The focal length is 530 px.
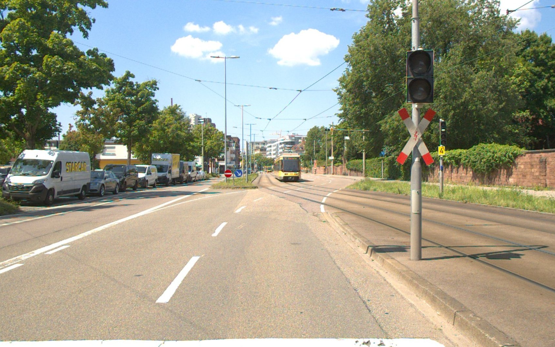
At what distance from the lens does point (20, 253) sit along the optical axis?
383 inches

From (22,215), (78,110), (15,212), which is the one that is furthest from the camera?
(78,110)

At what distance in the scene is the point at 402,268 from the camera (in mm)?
7371

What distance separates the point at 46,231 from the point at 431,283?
10.0 metres

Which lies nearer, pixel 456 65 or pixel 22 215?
pixel 22 215

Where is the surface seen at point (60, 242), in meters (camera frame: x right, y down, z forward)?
(-4.52, 1.36, 11.05)

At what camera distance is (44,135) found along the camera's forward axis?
3053cm

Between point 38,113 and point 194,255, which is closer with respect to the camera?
point 194,255

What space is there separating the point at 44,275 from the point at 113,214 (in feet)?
35.6

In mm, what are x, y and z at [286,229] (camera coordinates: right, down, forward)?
(217, 1299, 12961)

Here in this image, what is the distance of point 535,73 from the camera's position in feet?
235

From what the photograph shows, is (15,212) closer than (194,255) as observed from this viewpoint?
No

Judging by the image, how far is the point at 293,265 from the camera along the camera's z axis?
8225 millimetres

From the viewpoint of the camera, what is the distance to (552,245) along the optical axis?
9.29 meters

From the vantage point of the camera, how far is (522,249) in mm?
8877

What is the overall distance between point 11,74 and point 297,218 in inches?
645

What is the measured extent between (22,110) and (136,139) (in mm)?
21402

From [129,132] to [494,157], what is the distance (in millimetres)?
30956

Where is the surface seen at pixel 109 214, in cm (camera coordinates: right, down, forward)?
(-575, 133, 1805)

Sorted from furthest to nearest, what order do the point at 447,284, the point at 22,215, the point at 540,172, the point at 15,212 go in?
the point at 540,172 → the point at 15,212 → the point at 22,215 → the point at 447,284

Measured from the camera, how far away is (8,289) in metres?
6.68

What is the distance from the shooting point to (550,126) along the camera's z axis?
253 ft

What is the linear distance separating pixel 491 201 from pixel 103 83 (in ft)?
63.3
